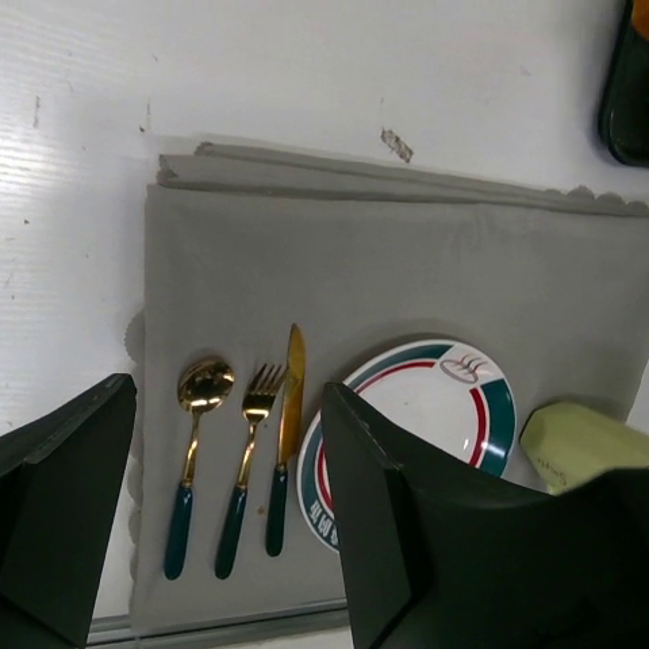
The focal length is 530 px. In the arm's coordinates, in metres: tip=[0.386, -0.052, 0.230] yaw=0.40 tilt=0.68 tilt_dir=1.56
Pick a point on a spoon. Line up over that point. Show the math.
Spoon: at (206, 384)
Where the gripper would land: (139, 271)
Gap right in the image ≈ 0.040 m
Gap up in the image ≈ -0.079 m
Image right, in the arm's axes = (cos(yaw), sin(yaw)) = (cos(0.40), sin(0.40)) = (0.921, 0.389)
Image up, in the arm's axes = (-sin(yaw), cos(yaw)) = (-0.389, 0.921)
Move = gap right × image right + gap up × image up = 0.040 × (0.921, 0.389) + (-0.079) × (-0.389, 0.921) = (0.068, -0.057) m
Target = tip + move = (0.386, -0.052) + (0.068, -0.057) = (0.454, -0.109) m
Distance to move = √(0.068² + (-0.057)²) = 0.089 m
Lined up before moving (within 0.02 m)? 0.089 ≥ 0.02, so no
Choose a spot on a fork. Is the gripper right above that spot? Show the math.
Fork: at (262, 391)
Where the gripper would land: (139, 271)
Gap right in the image ≈ 0.083 m
Gap up in the image ≈ -0.092 m
Image right, in the arm's axes = (cos(yaw), sin(yaw)) = (cos(0.40), sin(0.40)) = (0.921, 0.389)
Image up, in the arm's axes = (-sin(yaw), cos(yaw)) = (-0.389, 0.921)
Move = gap right × image right + gap up × image up = 0.083 × (0.921, 0.389) + (-0.092) × (-0.389, 0.921) = (0.112, -0.052) m
Target = tip + move = (0.386, -0.052) + (0.112, -0.052) = (0.498, -0.104) m
Distance to move = √(0.112² + (-0.052)²) = 0.123 m
Lined up (within 0.02 m)? 0.123 ≥ 0.02, so no
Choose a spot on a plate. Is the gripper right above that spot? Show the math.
Plate: at (415, 377)
Where the gripper would land: (139, 271)
Gap right in the image ≈ 0.211 m
Gap up in the image ≈ -0.094 m
Image right, in the arm's axes = (cos(yaw), sin(yaw)) = (cos(0.40), sin(0.40)) = (0.921, 0.389)
Image up, in the arm's axes = (-sin(yaw), cos(yaw)) = (-0.389, 0.921)
Move = gap right × image right + gap up × image up = 0.211 × (0.921, 0.389) + (-0.094) × (-0.389, 0.921) = (0.231, -0.004) m
Target = tip + move = (0.386, -0.052) + (0.231, -0.004) = (0.617, -0.056) m
Distance to move = √(0.231² + (-0.004)²) = 0.231 m
Lined up (within 0.02 m)? 0.231 ≥ 0.02, so no
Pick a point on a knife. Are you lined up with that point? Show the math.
Knife: at (292, 402)
Where the gripper would land: (139, 271)
Gap right in the image ≈ 0.108 m
Gap up in the image ≈ -0.104 m
Image right, in the arm's axes = (cos(yaw), sin(yaw)) = (cos(0.40), sin(0.40)) = (0.921, 0.389)
Image up, in the arm's axes = (-sin(yaw), cos(yaw)) = (-0.389, 0.921)
Move = gap right × image right + gap up × image up = 0.108 × (0.921, 0.389) + (-0.104) × (-0.389, 0.921) = (0.140, -0.054) m
Target = tip + move = (0.386, -0.052) + (0.140, -0.054) = (0.526, -0.106) m
Distance to move = √(0.140² + (-0.054)²) = 0.150 m
Lined up (within 0.02 m)? 0.150 ≥ 0.02, so no
